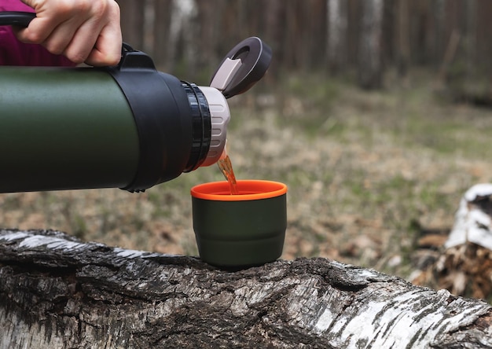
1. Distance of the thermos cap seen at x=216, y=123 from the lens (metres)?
~0.769 m
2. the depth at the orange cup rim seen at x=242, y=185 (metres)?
~0.890 m
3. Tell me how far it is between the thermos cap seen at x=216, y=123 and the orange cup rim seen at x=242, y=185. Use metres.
~0.135 m
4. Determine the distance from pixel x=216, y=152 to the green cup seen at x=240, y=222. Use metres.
~0.072 m
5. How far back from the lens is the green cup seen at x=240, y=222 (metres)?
~0.804 m
